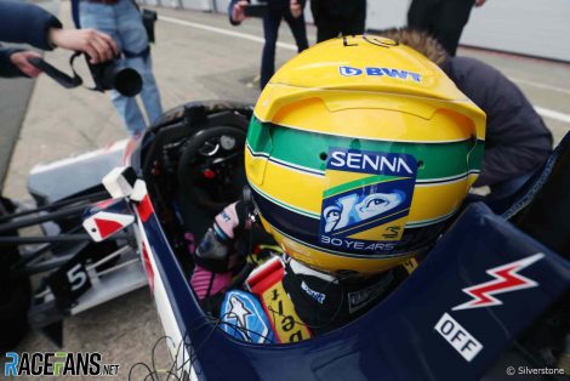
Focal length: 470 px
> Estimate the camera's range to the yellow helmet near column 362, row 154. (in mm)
584 mm, roughly.
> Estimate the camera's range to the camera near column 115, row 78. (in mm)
1100 mm, roughly.
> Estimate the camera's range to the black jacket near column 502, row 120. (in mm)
1231 mm, roughly.
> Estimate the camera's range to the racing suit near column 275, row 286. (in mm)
816 mm, roughly.
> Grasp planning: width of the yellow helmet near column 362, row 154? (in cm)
About 28.7 cm across.
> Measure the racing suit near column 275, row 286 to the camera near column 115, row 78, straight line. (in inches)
Around 25.0 in.
